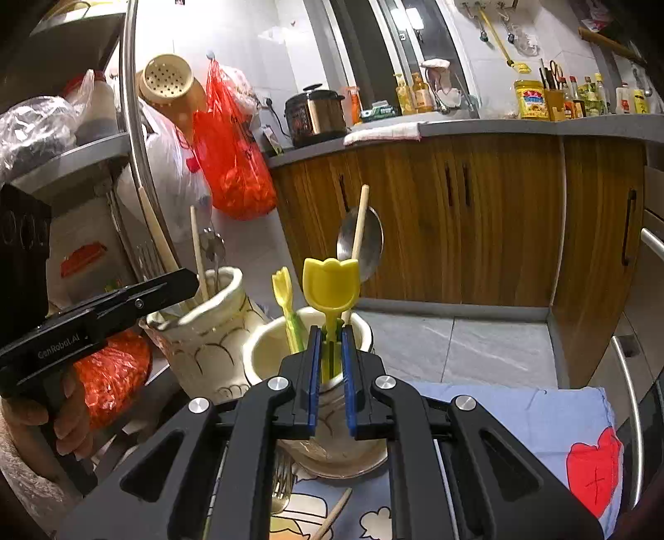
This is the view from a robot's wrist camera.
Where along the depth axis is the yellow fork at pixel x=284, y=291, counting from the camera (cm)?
17.6 centimeters
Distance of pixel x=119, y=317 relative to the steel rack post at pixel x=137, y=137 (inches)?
16.6 inches
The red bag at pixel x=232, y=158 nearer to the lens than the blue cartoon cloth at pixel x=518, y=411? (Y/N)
N
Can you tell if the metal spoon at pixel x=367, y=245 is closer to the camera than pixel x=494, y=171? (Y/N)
Y
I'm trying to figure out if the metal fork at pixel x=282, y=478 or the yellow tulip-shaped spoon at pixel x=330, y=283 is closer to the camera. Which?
The yellow tulip-shaped spoon
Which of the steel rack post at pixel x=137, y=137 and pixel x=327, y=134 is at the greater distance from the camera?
Pixel x=327, y=134
